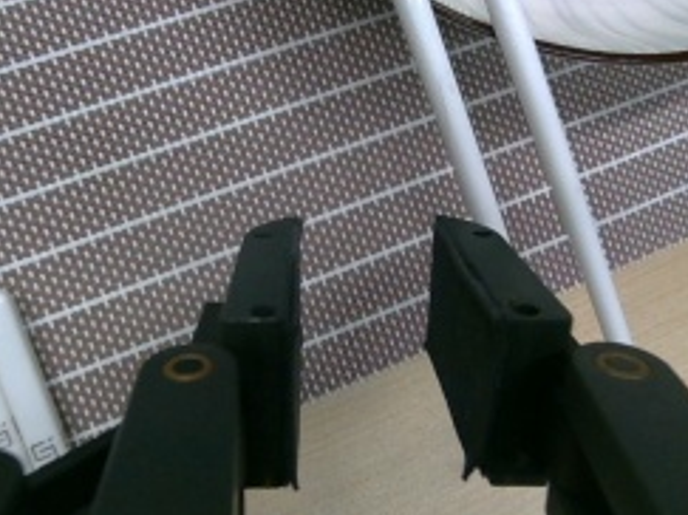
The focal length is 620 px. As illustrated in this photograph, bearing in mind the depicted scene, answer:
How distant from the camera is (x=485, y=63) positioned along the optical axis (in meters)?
0.145

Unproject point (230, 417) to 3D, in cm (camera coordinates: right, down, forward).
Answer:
(-1.1, 1.6, 6.2)

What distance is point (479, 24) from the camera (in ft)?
0.357

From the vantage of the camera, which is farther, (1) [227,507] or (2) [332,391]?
(2) [332,391]

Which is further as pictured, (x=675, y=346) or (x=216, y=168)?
(x=675, y=346)

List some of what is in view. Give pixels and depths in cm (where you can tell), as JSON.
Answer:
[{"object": "chopsticks", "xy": [428, 74]}, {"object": "placemat", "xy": [1, 100], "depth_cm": 12.0}]

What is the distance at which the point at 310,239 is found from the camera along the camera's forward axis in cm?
13.7

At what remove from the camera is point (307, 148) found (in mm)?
136

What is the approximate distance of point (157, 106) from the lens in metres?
0.128

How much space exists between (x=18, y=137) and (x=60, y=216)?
0.060 feet

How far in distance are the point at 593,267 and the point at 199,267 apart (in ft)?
0.257

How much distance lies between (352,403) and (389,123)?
0.212 ft

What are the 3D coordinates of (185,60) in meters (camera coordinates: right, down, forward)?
(-0.034, -0.042, 0.128)

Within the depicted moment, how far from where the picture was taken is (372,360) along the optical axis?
142mm

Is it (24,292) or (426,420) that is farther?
(426,420)

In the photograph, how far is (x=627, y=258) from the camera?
157mm

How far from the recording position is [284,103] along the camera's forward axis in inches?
5.28

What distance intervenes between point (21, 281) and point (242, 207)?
4.8 cm
